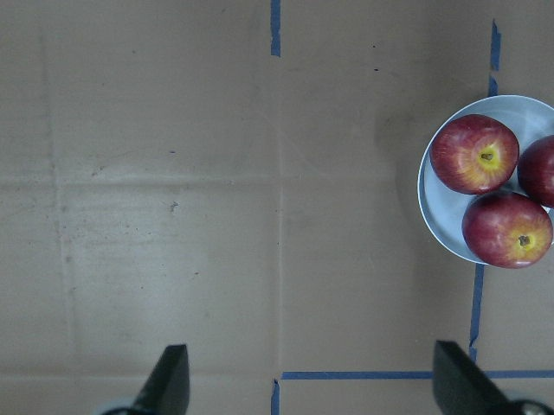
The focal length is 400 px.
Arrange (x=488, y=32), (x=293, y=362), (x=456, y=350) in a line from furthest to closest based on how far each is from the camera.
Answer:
(x=293, y=362), (x=488, y=32), (x=456, y=350)

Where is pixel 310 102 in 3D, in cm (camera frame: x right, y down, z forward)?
(3.0, -11.2, 43.6)

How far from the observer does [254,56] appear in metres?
0.428

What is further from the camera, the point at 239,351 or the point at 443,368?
the point at 239,351

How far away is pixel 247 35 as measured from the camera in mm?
425

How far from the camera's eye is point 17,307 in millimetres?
469

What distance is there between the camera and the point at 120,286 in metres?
0.465

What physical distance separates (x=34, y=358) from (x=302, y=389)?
1.069 ft

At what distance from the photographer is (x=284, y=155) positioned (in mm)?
444

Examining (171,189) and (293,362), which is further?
(293,362)

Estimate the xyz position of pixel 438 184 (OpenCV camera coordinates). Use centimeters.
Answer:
(17.2, -2.2, 44.2)

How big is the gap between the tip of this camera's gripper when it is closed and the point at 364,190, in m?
0.312

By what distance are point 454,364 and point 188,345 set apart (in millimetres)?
404

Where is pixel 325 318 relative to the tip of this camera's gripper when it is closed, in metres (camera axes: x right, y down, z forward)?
(0.040, 0.075, 0.313)

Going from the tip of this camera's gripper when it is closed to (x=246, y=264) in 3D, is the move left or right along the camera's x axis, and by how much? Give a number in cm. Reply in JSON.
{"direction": "left", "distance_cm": 5.2}

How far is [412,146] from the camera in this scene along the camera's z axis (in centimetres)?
44.3

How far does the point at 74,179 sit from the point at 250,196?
0.647 ft

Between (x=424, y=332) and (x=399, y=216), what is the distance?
14.5 cm

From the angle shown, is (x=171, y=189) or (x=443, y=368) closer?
(x=443, y=368)

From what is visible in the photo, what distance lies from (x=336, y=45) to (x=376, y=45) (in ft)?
0.143

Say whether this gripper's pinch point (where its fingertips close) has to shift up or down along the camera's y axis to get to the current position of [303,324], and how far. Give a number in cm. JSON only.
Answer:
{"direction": "down", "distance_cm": 8.2}

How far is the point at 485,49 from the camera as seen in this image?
16.86 inches

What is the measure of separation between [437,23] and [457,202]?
0.194m

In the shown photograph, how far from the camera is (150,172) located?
44.6cm

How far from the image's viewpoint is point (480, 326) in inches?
18.70

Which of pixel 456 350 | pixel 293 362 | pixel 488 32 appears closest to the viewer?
pixel 456 350

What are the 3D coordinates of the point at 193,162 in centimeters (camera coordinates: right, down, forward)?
(-9.9, -4.7, 44.5)
